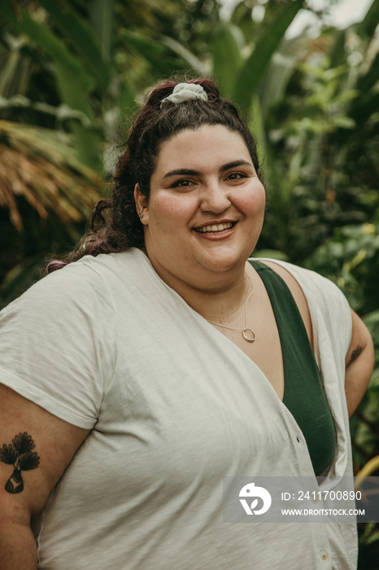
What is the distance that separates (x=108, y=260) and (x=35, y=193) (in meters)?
1.51

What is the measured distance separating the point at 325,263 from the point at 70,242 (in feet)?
5.27

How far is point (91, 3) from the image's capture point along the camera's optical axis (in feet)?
13.5

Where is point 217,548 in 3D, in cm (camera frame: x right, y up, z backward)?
(6, -59, -121)

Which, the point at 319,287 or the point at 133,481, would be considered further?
the point at 319,287

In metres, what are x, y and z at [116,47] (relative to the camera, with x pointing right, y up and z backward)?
(-0.63, 2.06, -4.66)

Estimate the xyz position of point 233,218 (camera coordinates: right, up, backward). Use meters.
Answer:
(0.11, 0.17, -1.38)

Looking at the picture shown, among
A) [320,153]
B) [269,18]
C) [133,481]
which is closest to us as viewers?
[133,481]

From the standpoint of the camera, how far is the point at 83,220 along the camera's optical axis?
3170mm

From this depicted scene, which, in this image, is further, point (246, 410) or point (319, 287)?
point (319, 287)

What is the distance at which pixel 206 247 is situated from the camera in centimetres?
135

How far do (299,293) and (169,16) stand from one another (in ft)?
17.4

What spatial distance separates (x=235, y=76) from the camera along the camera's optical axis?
3324 millimetres

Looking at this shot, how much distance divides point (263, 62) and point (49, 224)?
1.58 meters

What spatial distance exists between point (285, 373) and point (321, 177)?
310 centimetres

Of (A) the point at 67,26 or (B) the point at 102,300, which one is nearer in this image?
(B) the point at 102,300

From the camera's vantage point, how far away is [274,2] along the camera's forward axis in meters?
6.39

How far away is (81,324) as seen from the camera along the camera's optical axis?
3.87 feet

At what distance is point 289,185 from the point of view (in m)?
3.63

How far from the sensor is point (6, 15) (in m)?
3.21

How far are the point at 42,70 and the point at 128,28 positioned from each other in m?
1.16

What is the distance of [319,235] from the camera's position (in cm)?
380

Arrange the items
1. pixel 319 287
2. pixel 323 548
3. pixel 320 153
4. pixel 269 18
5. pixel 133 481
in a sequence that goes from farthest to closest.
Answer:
pixel 269 18
pixel 320 153
pixel 319 287
pixel 323 548
pixel 133 481
